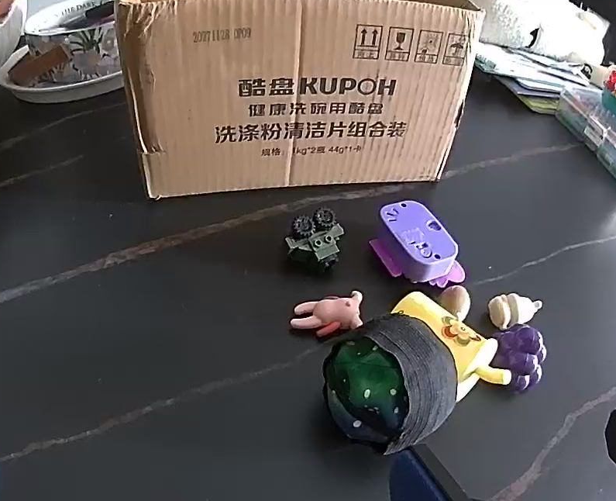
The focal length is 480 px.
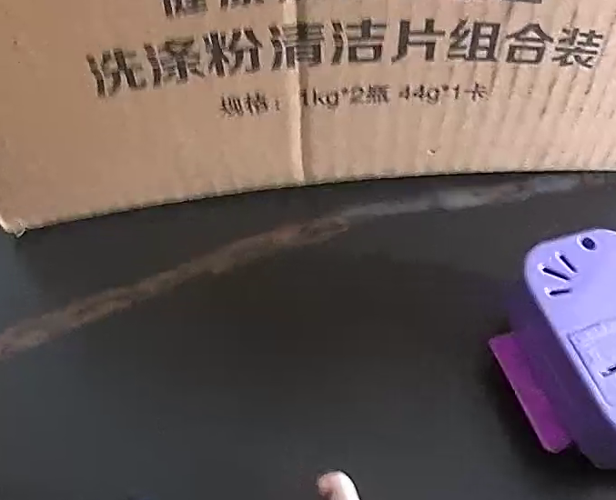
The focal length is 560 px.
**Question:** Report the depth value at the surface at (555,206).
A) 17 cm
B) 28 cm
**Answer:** A

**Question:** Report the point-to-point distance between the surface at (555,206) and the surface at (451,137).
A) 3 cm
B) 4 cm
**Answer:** B

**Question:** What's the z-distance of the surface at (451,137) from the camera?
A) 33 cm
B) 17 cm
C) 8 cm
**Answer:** B

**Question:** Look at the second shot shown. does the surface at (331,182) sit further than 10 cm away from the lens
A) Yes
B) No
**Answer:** A

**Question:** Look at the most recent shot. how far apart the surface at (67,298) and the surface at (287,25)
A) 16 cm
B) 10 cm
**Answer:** B

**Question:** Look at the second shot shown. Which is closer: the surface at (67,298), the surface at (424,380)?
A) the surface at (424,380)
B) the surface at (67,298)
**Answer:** A

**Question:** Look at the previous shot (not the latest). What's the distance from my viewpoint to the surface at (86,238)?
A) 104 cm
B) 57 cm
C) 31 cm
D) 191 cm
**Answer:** C

